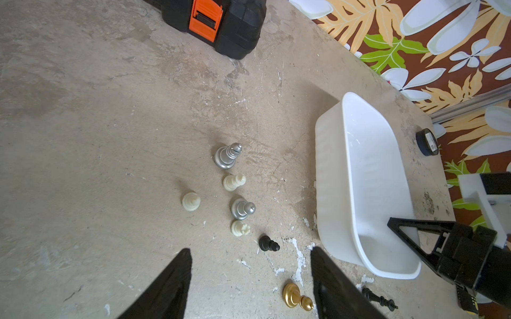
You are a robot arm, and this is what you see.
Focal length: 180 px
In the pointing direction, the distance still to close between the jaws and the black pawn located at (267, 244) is 9.5cm.
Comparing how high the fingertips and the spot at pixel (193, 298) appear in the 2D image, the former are higher.
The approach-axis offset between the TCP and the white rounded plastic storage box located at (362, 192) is 21.0cm.
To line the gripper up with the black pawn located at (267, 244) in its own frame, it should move 1.7cm to the right and 11.0cm down.
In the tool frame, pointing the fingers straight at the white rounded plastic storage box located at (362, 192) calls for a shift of 20.7cm to the right and 12.0cm down.
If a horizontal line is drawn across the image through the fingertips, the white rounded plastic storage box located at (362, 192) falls above it.
